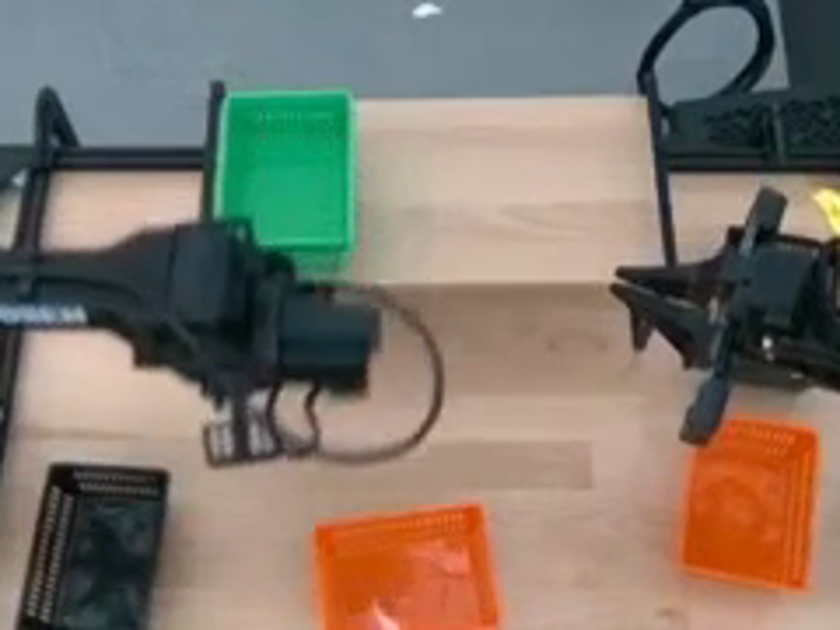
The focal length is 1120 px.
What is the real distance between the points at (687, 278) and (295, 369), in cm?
27.4
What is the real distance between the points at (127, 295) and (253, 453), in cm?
21.1
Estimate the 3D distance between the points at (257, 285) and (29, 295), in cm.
13.5
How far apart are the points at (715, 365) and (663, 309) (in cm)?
5.1
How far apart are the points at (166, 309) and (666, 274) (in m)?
0.341
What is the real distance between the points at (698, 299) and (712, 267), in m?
0.042
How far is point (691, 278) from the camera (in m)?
0.761
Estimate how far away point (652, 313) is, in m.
0.766
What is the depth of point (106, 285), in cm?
64.1
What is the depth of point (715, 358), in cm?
75.2
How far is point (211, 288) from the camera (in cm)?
63.9
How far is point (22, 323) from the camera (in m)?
0.654
